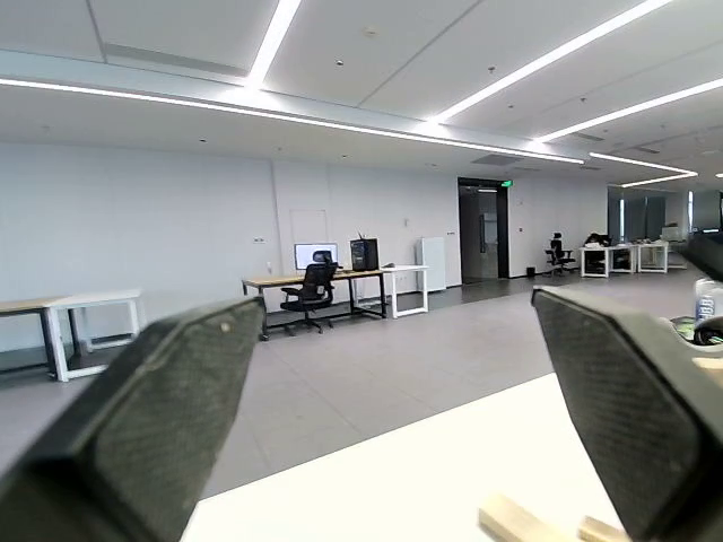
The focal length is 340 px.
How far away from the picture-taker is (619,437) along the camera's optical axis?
63mm

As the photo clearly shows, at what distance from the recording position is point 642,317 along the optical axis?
65 mm

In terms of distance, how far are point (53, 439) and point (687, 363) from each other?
0.095 m

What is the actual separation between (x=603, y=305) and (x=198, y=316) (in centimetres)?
8.3

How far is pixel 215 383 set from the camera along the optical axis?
71 millimetres

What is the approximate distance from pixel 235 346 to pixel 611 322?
78 millimetres

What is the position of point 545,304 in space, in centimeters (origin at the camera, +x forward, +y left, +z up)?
(8.9, -4.5, -0.4)

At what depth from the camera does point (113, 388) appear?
0.172 ft

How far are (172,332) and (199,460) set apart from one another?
0.083ft

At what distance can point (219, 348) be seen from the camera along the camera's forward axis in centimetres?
7.3

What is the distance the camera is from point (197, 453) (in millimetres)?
65

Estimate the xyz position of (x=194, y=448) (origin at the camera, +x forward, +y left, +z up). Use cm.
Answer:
(6.5, 3.3, -3.0)

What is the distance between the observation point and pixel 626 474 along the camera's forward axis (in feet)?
0.203

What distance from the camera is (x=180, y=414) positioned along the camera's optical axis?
0.062 m

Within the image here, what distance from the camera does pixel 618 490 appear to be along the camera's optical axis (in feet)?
0.210

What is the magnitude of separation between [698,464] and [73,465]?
0.084 m

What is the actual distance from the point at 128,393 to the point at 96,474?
0.011 meters

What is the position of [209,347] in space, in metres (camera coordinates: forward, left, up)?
(0.069, 0.033, -0.011)
